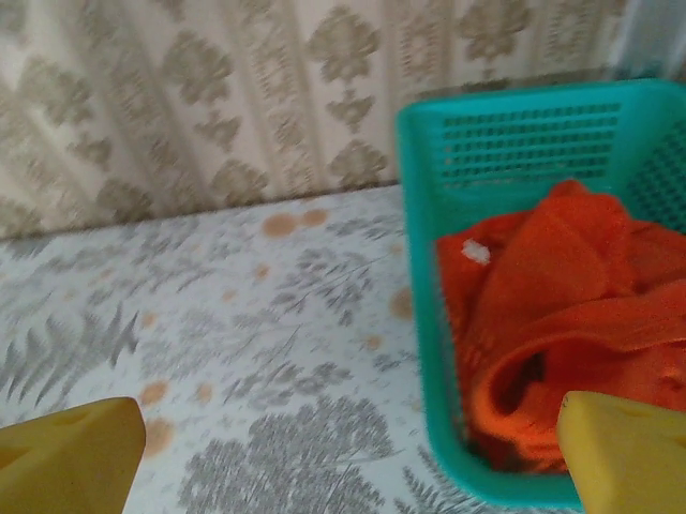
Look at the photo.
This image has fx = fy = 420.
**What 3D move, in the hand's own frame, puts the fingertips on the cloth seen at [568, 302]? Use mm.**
148 millimetres right, then 72 millimetres down, then 166 millimetres forward

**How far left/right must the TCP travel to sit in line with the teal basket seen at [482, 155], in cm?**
14 centimetres right

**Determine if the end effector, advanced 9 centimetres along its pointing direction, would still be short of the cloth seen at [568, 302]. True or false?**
true

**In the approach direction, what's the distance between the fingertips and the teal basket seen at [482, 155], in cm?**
36 centimetres

